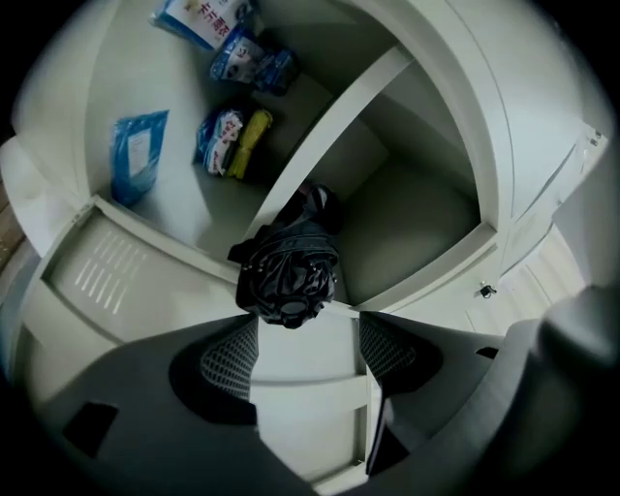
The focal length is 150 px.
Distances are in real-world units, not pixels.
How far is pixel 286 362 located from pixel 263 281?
0.11m

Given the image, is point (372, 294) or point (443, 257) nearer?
point (443, 257)

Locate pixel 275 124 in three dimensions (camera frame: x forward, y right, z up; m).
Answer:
(0.340, -0.099, 0.347)

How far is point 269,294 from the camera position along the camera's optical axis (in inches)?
3.97

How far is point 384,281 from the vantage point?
0.24m

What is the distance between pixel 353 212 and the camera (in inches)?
17.25

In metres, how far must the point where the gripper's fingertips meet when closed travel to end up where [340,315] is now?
0.14

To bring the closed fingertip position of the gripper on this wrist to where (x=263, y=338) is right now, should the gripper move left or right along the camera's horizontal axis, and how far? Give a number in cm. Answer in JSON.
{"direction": "left", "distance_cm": 6.0}

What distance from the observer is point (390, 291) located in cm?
21.8

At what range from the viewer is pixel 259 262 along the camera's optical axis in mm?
104

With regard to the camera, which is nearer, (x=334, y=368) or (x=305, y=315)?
(x=305, y=315)

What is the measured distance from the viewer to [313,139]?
11.0 cm

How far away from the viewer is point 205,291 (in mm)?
131

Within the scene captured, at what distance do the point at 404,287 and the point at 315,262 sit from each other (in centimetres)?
18.3

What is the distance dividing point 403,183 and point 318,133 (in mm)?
306

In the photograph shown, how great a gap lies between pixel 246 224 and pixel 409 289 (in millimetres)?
309

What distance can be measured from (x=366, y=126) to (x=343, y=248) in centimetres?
36.7

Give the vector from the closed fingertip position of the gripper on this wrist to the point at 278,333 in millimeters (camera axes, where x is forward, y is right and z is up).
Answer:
(46, -46, -51)

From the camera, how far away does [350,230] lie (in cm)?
40.7

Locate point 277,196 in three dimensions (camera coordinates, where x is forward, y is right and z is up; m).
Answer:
(0.144, -0.034, 0.051)

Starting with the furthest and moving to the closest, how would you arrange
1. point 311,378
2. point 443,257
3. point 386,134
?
1. point 386,134
2. point 443,257
3. point 311,378

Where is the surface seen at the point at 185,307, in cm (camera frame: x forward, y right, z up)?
(11.0, -12.0, -5.9)

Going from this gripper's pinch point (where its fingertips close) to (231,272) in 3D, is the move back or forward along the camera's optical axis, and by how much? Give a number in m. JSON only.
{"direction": "forward", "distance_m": 0.034}

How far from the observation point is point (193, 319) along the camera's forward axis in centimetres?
10.9

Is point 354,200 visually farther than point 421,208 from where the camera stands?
Yes

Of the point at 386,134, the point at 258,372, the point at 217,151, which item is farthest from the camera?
the point at 386,134
